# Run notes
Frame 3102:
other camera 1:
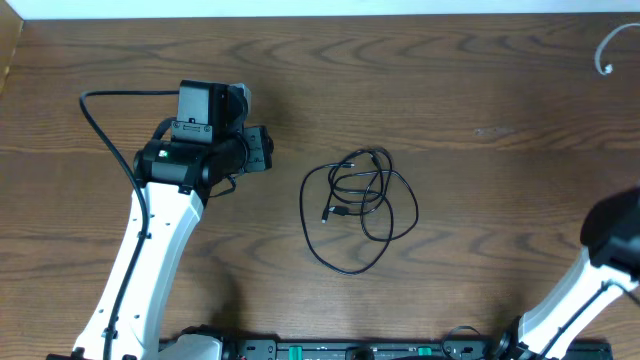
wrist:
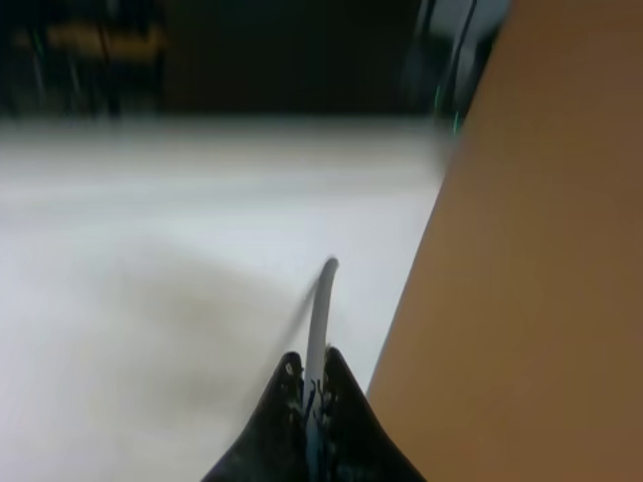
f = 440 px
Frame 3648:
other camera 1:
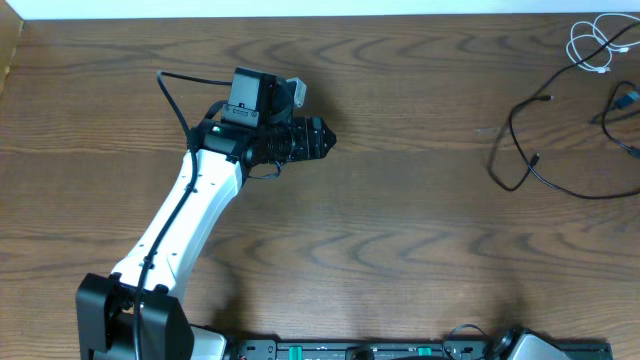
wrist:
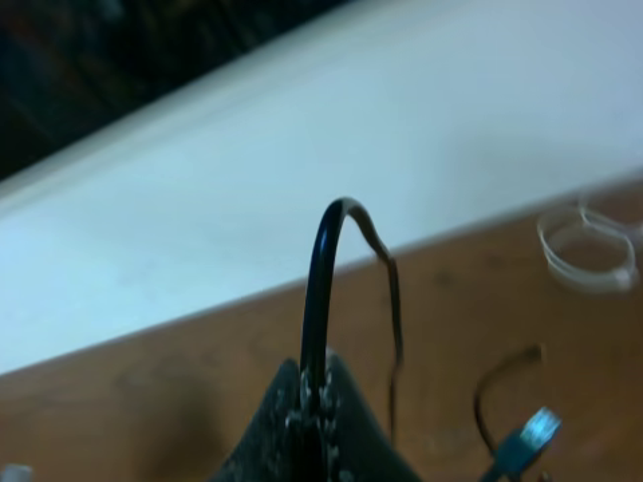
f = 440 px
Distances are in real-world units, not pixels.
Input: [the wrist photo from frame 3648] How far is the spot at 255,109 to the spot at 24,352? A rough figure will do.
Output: About 79 centimetres, straight-line.
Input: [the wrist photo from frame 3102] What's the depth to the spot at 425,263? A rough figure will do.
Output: Somewhere near 43 centimetres.
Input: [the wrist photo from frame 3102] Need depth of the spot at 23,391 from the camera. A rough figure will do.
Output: Looks like 28 centimetres.
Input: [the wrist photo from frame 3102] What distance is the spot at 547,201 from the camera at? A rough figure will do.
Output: Somewhere near 32 centimetres.
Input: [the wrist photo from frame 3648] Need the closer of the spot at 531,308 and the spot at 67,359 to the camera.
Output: That's the spot at 531,308.
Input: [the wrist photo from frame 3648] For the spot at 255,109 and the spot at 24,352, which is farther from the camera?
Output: The spot at 24,352 is the more distant one.
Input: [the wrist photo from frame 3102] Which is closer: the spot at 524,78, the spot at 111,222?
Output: The spot at 111,222 is nearer.
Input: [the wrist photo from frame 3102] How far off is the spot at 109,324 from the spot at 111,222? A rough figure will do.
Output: Approximately 8 centimetres.
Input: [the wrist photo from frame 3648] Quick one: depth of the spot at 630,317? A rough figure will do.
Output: It's about 55 centimetres away.
